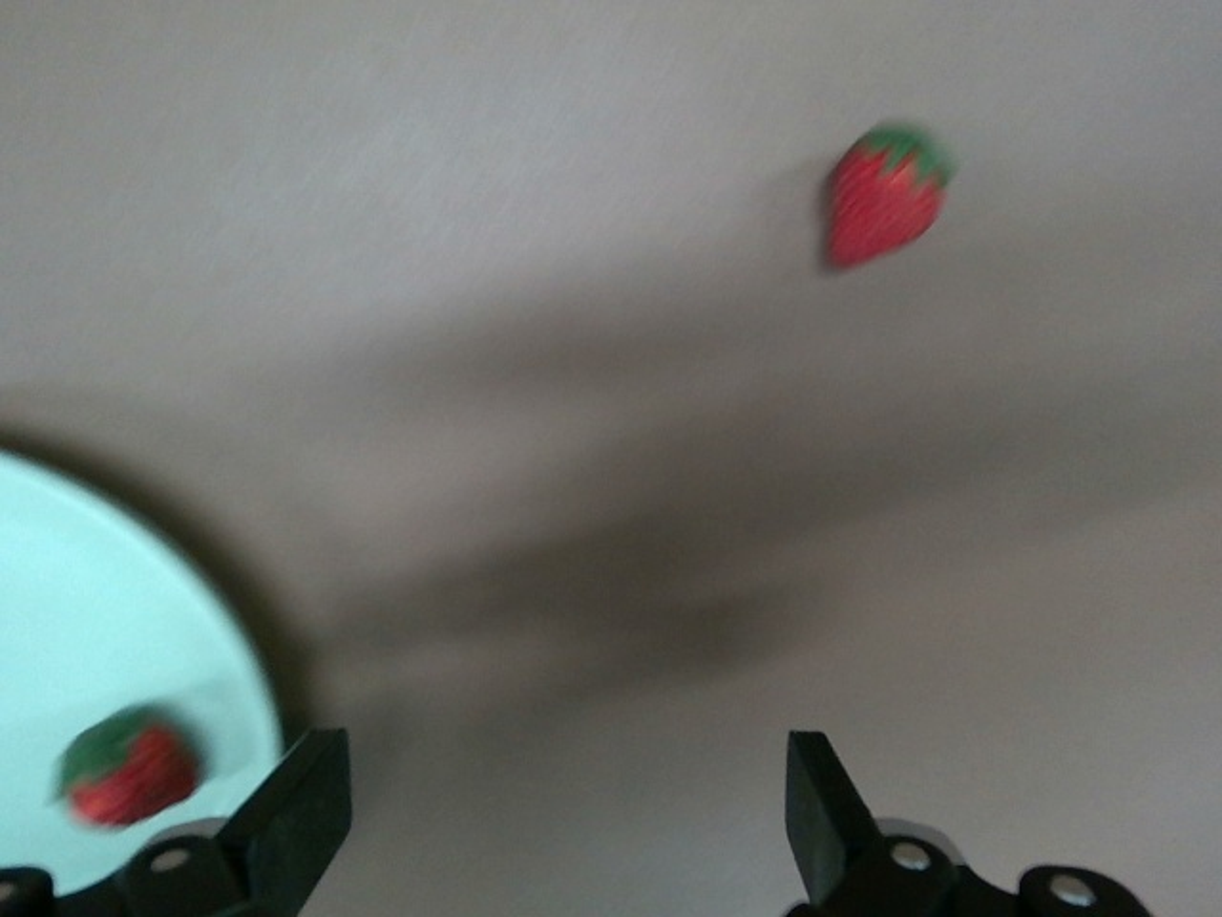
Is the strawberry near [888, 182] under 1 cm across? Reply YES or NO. NO
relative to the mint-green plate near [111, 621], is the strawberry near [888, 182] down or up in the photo up
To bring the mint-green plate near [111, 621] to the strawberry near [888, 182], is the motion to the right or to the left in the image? right
